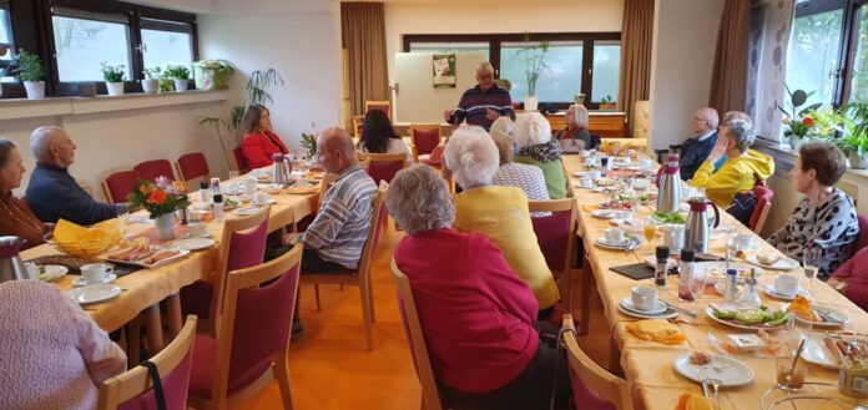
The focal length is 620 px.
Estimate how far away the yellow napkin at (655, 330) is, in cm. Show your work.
Edge pixels: (625, 326), (685, 338)
Real size ~ 17.4 cm
Size in pixels = sqrt((685 - 625)**2 + (338 - 326)**2) = 61 px
Depth = focal length * real size / size in pixels = 620 * 17.4 / 61 = 176.9 cm
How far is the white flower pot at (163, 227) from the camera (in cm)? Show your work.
Edge pixels: (165, 213), (165, 240)
Real size ~ 12.3 cm
Size in pixels = 240 - 213 = 27 px
Depth = focal length * real size / size in pixels = 620 * 12.3 / 27 = 282.4 cm
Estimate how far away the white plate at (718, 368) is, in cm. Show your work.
Edge pixels: (672, 362), (754, 376)
Real size ~ 20.4 cm
Size in pixels = sqrt((754 - 672)**2 + (376 - 362)**2) = 83 px
Depth = focal length * real size / size in pixels = 620 * 20.4 / 83 = 152.4 cm
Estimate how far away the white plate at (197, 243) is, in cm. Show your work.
Edge pixels: (173, 243), (216, 242)
Real size ~ 18.9 cm
Size in pixels = sqrt((216 - 173)**2 + (243 - 242)**2) = 43 px
Depth = focal length * real size / size in pixels = 620 * 18.9 / 43 = 272.5 cm
